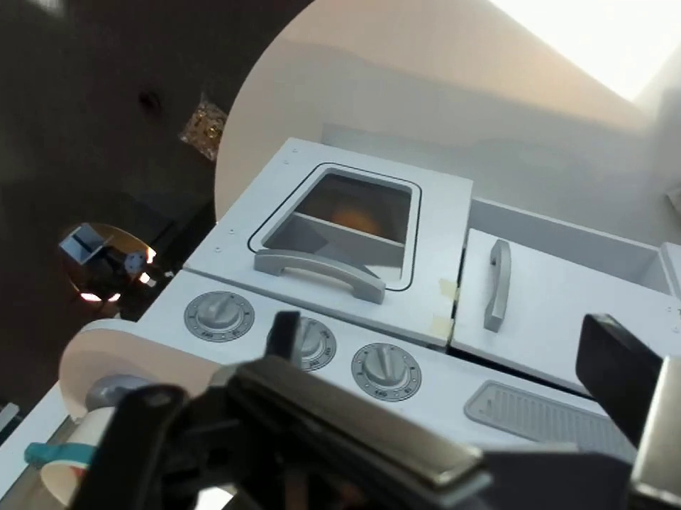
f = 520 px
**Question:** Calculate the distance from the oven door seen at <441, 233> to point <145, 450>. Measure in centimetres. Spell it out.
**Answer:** fifty-two centimetres

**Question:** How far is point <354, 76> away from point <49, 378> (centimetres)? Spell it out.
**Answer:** two hundred ninety-eight centimetres

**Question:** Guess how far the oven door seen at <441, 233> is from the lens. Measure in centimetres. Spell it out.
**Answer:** fifty-eight centimetres

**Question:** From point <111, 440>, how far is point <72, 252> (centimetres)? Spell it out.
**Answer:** one hundred seventy-three centimetres

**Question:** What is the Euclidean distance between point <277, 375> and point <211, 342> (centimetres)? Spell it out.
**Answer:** thirty-two centimetres

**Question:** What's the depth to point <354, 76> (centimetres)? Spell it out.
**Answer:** sixty-nine centimetres

